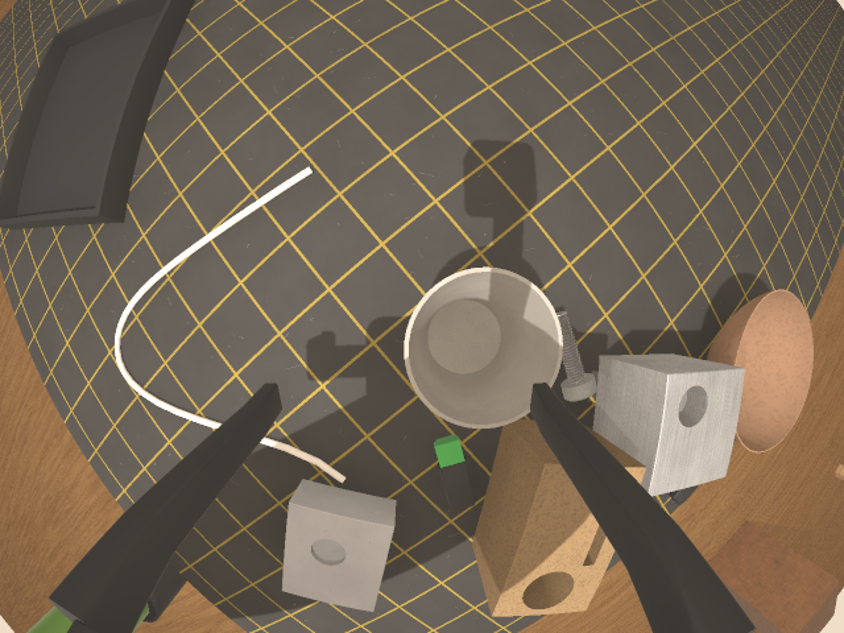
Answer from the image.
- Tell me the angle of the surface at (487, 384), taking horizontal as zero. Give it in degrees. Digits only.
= 80
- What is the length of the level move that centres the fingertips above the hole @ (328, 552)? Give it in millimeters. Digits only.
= 126
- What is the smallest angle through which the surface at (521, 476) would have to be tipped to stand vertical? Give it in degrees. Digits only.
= 0
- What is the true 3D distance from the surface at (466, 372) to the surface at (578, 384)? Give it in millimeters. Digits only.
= 71
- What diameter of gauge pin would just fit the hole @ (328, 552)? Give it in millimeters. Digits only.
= 23
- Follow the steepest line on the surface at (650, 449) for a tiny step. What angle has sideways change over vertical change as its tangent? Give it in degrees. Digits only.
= 1
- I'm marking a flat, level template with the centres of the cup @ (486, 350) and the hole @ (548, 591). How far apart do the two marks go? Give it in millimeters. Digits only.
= 145
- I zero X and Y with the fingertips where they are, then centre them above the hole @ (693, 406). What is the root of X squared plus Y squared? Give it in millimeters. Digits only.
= 155
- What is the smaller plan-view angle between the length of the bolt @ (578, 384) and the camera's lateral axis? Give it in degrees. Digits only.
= 70
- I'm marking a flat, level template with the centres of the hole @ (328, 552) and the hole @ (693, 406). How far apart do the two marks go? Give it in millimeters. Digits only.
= 228
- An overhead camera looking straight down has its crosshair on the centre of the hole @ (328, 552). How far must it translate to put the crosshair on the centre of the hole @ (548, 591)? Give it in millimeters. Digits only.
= 128
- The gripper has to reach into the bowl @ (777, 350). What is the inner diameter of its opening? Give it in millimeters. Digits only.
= 117
